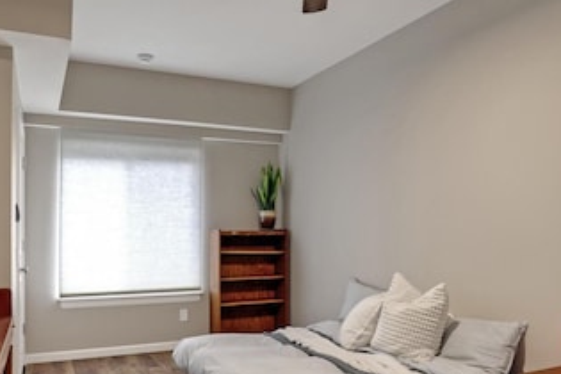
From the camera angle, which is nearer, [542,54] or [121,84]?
[542,54]

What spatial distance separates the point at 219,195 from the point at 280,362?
2.84 metres

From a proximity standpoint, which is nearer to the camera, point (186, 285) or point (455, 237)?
point (455, 237)

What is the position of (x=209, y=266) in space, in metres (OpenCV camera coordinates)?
(-0.75, 0.85, 5.70)

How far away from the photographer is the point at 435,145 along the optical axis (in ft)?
12.2

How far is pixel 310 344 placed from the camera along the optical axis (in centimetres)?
362

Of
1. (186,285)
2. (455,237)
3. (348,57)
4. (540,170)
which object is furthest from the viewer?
(186,285)

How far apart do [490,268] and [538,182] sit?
1.97 ft

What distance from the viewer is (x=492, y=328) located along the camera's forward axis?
3.02 m

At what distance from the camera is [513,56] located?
3155 millimetres

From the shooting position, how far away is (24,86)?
416 centimetres

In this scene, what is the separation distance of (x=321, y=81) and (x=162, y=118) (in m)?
1.55

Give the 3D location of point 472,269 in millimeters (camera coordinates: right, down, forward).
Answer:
(1214, 526, 3362)

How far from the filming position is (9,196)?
3.19 metres

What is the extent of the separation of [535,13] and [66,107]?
379cm

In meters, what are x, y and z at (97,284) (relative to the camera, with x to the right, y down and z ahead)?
(-1.79, 0.96, 5.30)

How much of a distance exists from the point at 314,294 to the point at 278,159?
1652 millimetres

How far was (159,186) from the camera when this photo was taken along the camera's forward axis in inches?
220

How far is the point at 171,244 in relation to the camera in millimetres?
5599

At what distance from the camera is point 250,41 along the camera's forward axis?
4.38 m

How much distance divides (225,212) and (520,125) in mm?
3405

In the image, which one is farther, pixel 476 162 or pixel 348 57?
pixel 348 57

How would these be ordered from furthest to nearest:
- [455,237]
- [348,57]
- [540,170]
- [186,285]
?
[186,285], [348,57], [455,237], [540,170]
